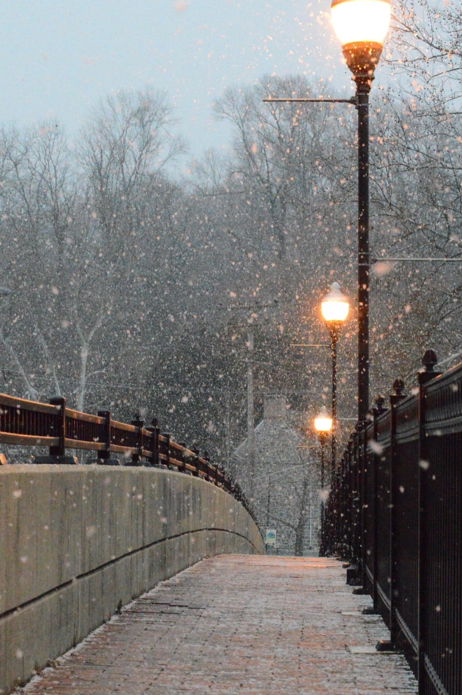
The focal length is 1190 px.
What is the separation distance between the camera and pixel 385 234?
93.5ft

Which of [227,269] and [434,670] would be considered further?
[227,269]

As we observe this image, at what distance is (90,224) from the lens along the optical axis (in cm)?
6449

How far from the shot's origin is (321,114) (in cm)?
6574

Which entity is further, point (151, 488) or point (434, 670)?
point (151, 488)

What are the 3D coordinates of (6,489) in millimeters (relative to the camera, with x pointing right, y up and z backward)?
(-1202, -757, -6285)

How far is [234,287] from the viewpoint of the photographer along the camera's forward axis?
66.8m

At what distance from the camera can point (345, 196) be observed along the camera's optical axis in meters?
25.3

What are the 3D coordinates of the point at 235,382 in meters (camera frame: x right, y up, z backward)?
(0.24, -1.95, -65.95)

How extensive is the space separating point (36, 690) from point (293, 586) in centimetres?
709

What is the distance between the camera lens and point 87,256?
62700 mm

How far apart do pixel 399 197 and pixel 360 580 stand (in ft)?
37.5

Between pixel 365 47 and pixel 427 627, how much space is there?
8.00 metres

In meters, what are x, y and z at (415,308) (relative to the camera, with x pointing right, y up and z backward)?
(4.09, 0.87, -26.60)

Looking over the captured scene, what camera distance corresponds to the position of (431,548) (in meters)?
6.15

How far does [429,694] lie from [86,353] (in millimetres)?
52420

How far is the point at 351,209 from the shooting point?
36.5 m

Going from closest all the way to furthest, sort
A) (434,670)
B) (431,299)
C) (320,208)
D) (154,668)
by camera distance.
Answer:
1. (434,670)
2. (154,668)
3. (431,299)
4. (320,208)

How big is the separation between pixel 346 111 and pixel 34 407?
42.8 metres

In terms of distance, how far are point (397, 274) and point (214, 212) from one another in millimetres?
42052

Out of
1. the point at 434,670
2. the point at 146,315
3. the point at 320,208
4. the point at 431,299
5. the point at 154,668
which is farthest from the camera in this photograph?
the point at 146,315

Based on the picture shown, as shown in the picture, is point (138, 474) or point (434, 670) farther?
point (138, 474)

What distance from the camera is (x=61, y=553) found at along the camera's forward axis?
25.2ft
